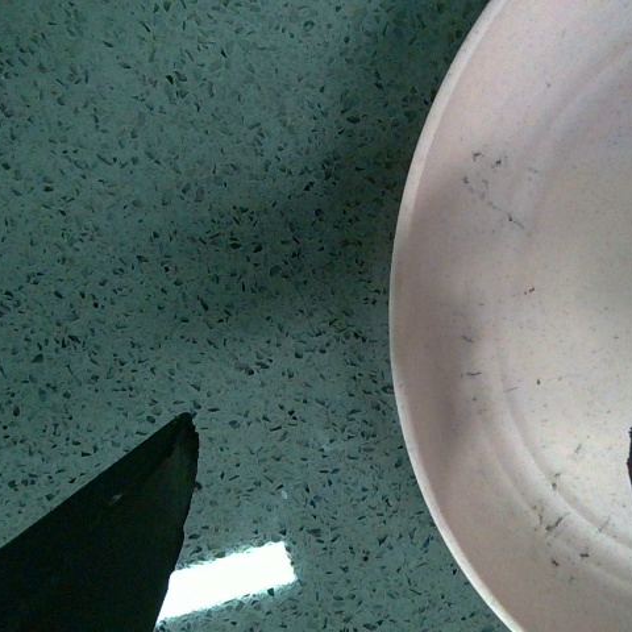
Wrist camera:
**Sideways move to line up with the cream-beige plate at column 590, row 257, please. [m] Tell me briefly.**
Close to 0.051 m right.

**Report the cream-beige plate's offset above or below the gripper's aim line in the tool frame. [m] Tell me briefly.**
Target offset 0.015 m up.

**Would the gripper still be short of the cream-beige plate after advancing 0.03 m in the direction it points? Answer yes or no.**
yes

